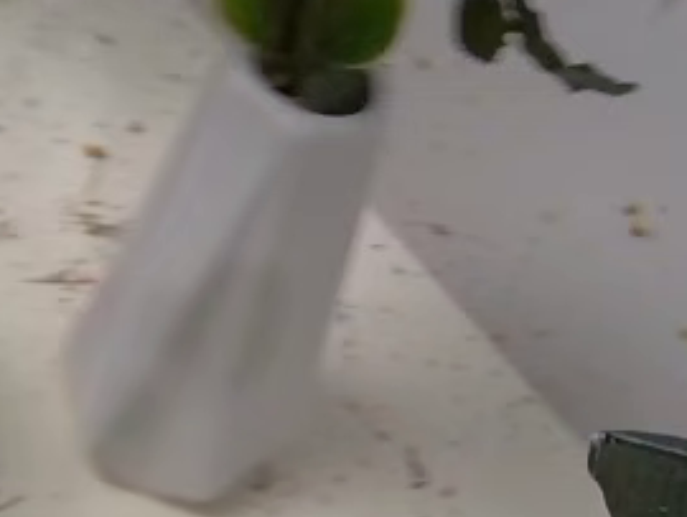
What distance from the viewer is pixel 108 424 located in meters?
0.296

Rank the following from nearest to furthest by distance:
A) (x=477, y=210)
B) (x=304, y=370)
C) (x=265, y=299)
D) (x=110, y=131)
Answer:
(x=265, y=299) < (x=304, y=370) < (x=110, y=131) < (x=477, y=210)

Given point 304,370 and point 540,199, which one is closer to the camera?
point 304,370

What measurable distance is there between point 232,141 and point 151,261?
1.87 inches

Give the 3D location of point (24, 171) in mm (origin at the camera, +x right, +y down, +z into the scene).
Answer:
(-126, -34, 388)

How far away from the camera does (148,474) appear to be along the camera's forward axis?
0.304m

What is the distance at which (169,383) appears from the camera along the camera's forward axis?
28.0 cm

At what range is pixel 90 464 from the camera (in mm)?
316

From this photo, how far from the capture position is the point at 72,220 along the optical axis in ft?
1.255

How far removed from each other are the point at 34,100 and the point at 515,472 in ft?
0.812

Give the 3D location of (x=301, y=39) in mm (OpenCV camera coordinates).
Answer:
(-10, -47, 223)

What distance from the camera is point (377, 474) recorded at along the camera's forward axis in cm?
36.3

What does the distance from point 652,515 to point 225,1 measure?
0.167 meters

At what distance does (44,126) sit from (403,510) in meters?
0.212

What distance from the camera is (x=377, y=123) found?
24.3cm

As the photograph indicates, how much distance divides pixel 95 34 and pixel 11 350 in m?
0.187

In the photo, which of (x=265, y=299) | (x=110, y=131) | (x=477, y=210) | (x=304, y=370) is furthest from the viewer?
(x=477, y=210)

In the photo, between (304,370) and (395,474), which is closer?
(304,370)

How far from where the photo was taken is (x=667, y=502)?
0.093 metres

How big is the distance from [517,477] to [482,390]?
1.56 inches

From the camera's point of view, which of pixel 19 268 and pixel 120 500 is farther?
pixel 19 268

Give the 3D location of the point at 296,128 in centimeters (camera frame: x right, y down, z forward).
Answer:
(-1.1, -2.9, 23.0)

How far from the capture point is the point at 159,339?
272 mm
